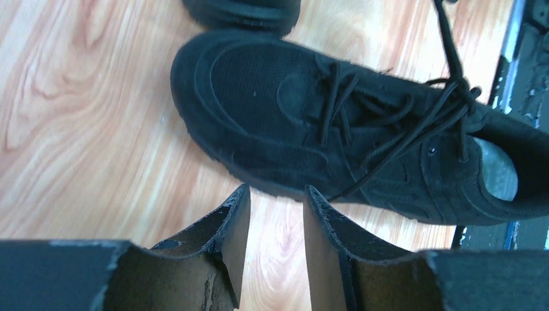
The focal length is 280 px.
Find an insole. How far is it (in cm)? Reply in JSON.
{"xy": [500, 175], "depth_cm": 22.0}
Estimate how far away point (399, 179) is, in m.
0.169
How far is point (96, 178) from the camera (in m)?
0.192
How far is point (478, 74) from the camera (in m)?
0.295
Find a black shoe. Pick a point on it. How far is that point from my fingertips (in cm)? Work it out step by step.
Where the fingertips would meet: at (276, 191), depth ≈ 14.9 cm
Black shoe: at (265, 15), depth ≈ 18.1 cm
Forward = object depth - fingertip depth = 18.1 - 14.9 = 3.2 cm
Right of the fingertips ≈ -0.8 cm
Down from the fingertips ≈ -11.0 cm
Straight-line distance = √(forward² + right² + down²) = √(3.2² + (-0.8)² + (-11.0)²) = 11.5 cm
